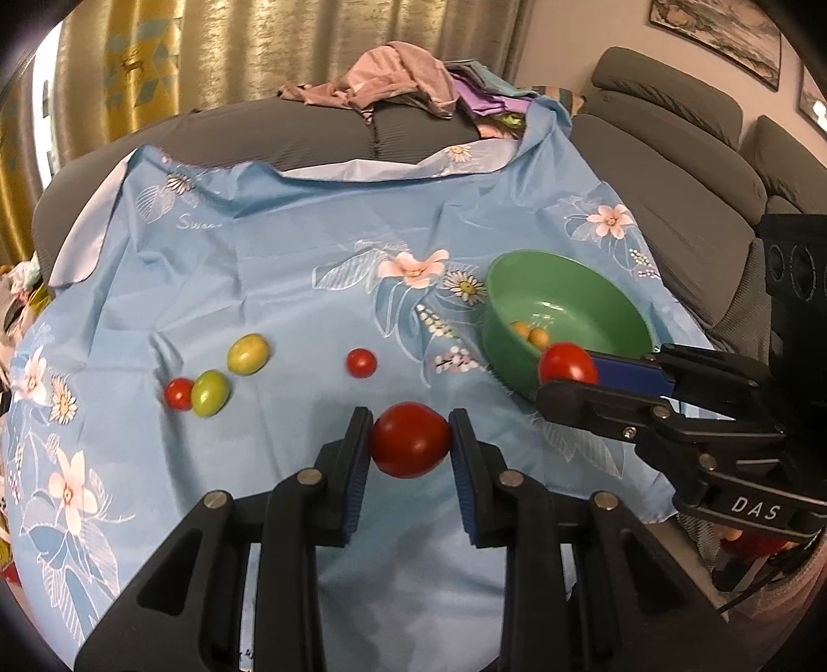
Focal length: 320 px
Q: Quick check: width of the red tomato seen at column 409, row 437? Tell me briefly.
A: roughly 2.7 centimetres
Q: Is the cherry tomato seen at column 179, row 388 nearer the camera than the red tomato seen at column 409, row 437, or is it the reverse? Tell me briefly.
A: The nearer one is the red tomato.
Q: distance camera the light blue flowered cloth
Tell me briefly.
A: I'd say 36.2 centimetres.
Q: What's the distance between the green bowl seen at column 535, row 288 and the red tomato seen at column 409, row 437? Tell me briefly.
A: Roughly 33.6 centimetres in a straight line.
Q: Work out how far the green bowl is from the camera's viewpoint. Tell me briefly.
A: Estimated at 38.3 centimetres.
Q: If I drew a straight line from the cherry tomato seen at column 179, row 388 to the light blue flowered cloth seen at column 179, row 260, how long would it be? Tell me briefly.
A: Approximately 24.7 centimetres.
